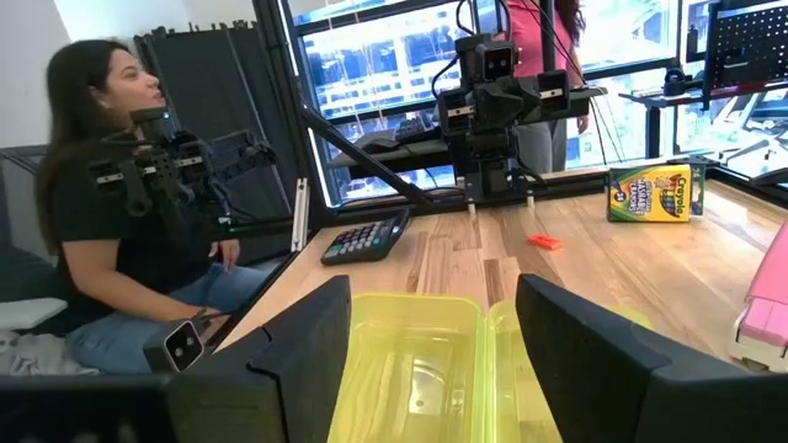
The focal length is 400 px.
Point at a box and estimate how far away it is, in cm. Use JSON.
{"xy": [649, 195], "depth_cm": 56.6}
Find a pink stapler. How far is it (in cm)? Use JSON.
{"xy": [759, 345], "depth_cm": 29.3}
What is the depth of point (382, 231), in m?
0.654
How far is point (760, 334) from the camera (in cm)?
28.9
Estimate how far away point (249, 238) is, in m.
0.872
